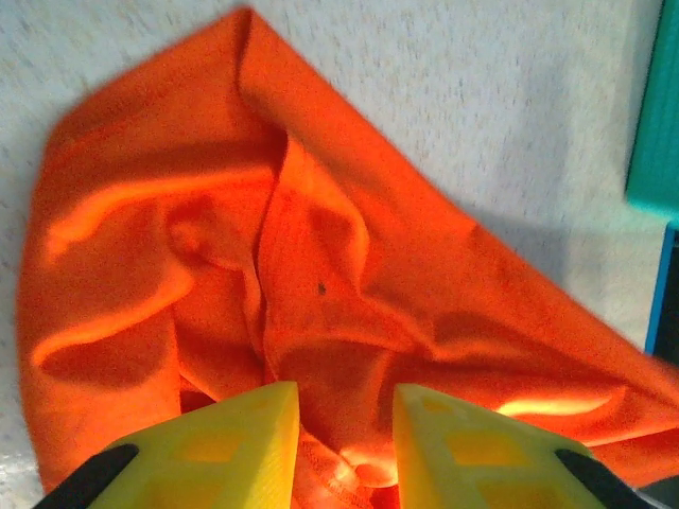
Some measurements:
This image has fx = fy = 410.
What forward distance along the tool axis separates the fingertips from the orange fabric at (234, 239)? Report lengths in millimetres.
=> approx. 128 millimetres
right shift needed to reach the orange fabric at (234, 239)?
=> nope
